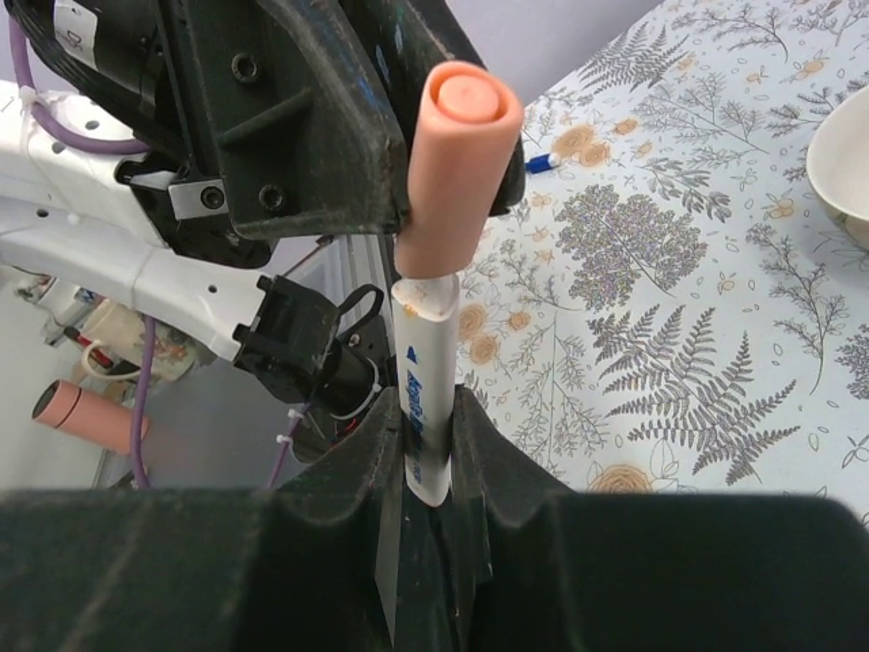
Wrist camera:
### In the left-right direction, how far is the white bowl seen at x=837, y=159 from the fingers? Tell me briefly.
Something like 23.3 cm right.

### If the hand keeps moving straight where it points, how far until the fingertips are level with the white bowl? Tell me briefly.
I'd say 19.3 cm.

### In this image, how far are the gripper's fingertips from the orange-pink cap seen at x=469, y=122? Tell me briefly.
About 10.0 cm straight-line.

